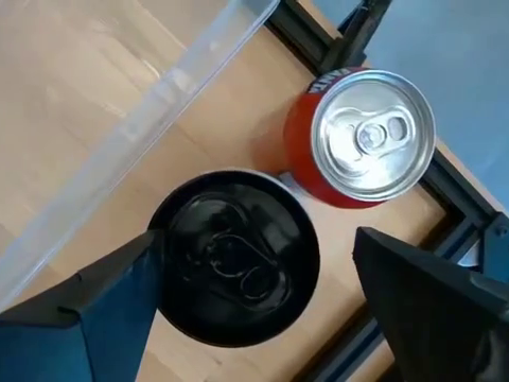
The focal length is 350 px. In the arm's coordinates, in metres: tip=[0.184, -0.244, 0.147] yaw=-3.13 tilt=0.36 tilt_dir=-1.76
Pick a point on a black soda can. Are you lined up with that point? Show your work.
Black soda can: pixel (234, 258)
Spot straight below the gripper: (256, 249)
Offset right in the image ≈ -0.007 m
Offset up in the image ≈ -0.003 m
Image right, in the arm's axes = (cos(yaw), sin(yaw)) = (cos(-3.13), sin(-3.13)) = (-1.000, -0.012)
Image up, in the arm's axes = (-sin(yaw), cos(yaw)) = (0.012, -1.000)
Move = offset right × image right + offset up × image up = -0.007 × (-1.000, -0.012) + (-0.003) × (0.012, -1.000) = (0.007, 0.003) m
Target = tip + move = (0.184, -0.244) + (0.007, 0.003) = (0.191, -0.241) m
Length of the move = √(0.007² + 0.003²) = 0.008 m
Lined up (within 0.02 m)? 0.008 < 0.02, so yes
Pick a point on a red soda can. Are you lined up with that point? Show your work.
Red soda can: pixel (369, 133)
Spot straight below the gripper: (256, 249)
Offset right in the image ≈ 0.050 m
Offset up in the image ≈ 0.041 m
Image right, in the arm's axes = (cos(yaw), sin(yaw)) = (cos(-3.13), sin(-3.13)) = (-1.000, -0.012)
Image up, in the arm's axes = (-sin(yaw), cos(yaw)) = (0.012, -1.000)
Move = offset right × image right + offset up × image up = 0.050 × (-1.000, -0.012) + 0.041 × (0.012, -1.000) = (-0.050, -0.042) m
Target = tip + move = (0.184, -0.244) + (-0.050, -0.042) = (0.134, -0.286) m
Length of the move = √((-0.050)² + (-0.042)²) = 0.065 m
Lined up (within 0.02 m)? 0.065 ≥ 0.02, so no
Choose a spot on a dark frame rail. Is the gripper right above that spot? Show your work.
Dark frame rail: pixel (459, 224)
Spot straight below the gripper: (256, 249)
Offset right in the image ≈ 0.179 m
Offset up in the image ≈ -0.008 m (measured parallel to the ground, though from here the point appears above the landing spot)
Image right, in the arm's axes = (cos(yaw), sin(yaw)) = (cos(-3.13), sin(-3.13)) = (-1.000, -0.012)
Image up, in the arm's axes = (-sin(yaw), cos(yaw)) = (0.012, -1.000)
Move = offset right × image right + offset up × image up = 0.179 × (-1.000, -0.012) + (-0.008) × (0.012, -1.000) = (-0.179, 0.006) m
Target = tip + move = (0.184, -0.244) + (-0.179, 0.006) = (0.005, -0.238) m
Length of the move = √((-0.179)² + 0.006²) = 0.179 m
Lined up (within 0.02 m)? 0.179 ≥ 0.02, so no
